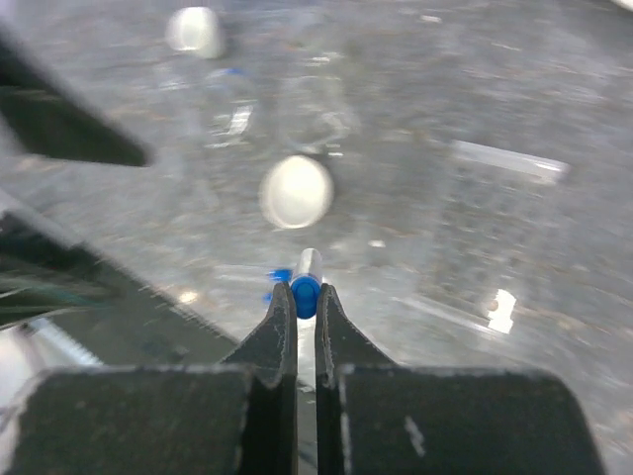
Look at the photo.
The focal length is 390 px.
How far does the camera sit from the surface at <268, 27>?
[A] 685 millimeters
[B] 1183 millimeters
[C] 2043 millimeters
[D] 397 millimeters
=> D
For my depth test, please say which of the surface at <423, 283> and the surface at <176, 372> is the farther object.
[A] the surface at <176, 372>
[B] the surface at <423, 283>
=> B
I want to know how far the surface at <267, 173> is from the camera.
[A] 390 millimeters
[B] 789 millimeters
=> A
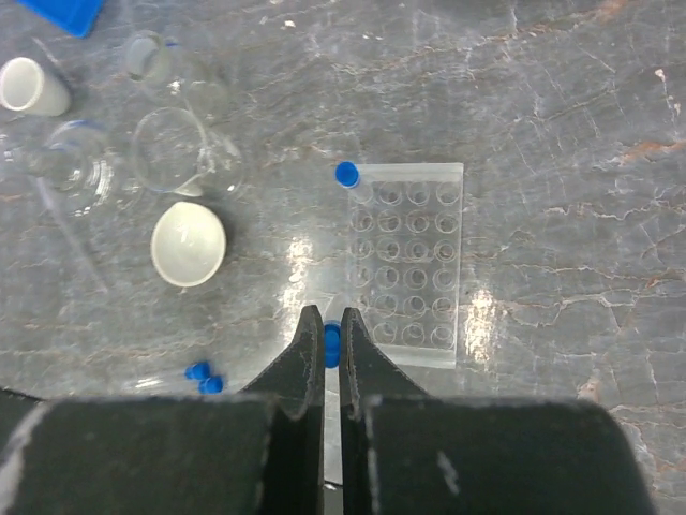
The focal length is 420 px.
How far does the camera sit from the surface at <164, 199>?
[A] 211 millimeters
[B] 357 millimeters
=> B
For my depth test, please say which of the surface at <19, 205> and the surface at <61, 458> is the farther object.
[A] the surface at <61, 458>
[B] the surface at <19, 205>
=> B
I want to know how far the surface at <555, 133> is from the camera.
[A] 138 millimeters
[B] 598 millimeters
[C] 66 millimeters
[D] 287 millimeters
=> D
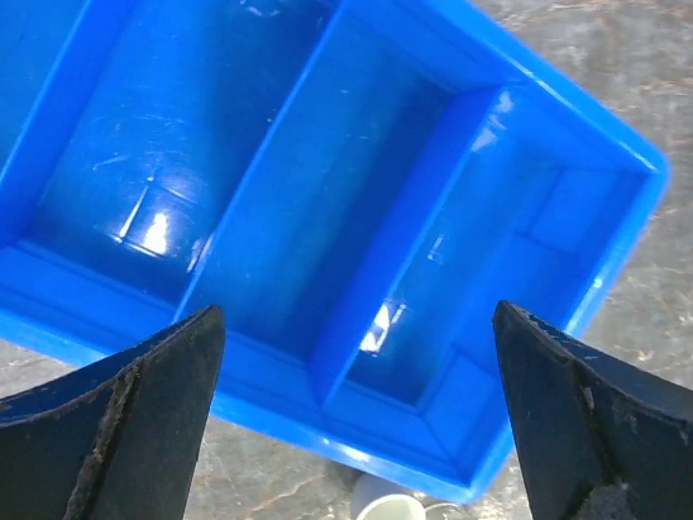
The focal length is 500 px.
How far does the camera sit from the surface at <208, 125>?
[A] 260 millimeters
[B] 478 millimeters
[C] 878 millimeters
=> A
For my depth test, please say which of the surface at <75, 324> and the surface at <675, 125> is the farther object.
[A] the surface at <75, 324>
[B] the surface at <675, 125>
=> B
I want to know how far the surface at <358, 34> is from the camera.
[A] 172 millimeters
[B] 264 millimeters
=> B
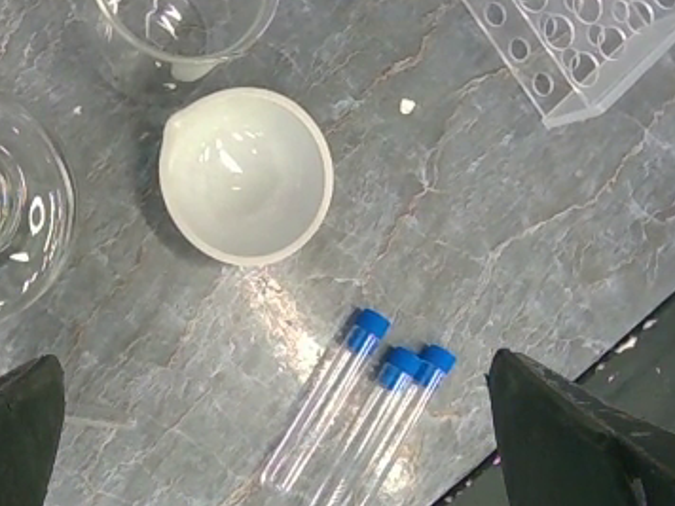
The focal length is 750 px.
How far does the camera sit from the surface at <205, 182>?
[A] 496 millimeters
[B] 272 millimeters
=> B
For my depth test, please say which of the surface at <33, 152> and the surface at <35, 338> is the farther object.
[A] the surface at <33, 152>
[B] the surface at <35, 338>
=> B
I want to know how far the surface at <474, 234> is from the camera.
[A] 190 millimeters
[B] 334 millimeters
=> B
